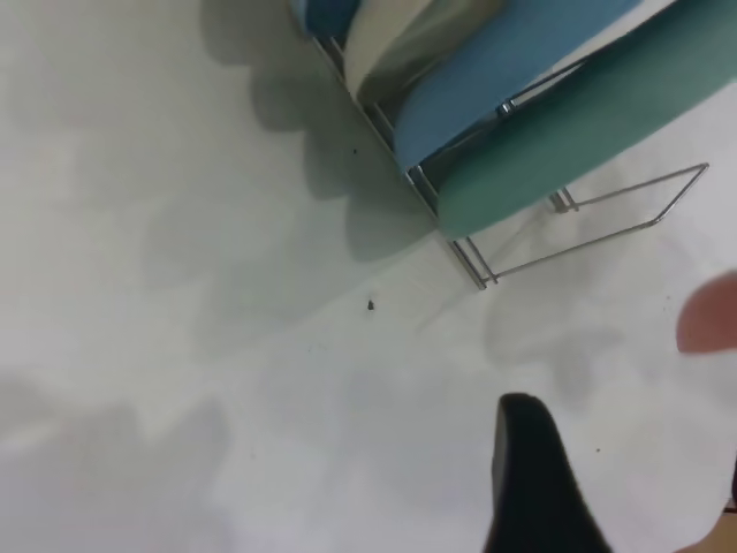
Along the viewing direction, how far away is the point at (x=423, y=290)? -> Maybe 13.6 inches.
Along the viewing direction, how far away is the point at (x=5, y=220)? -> Maybe 9.9 inches.
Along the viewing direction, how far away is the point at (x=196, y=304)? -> Maybe 11.2 inches.
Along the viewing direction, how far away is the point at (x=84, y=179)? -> Maybe 10.6 inches.
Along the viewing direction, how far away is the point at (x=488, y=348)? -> Maybe 14.3 inches.
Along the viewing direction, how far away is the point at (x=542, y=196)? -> Maybe 9.9 inches.
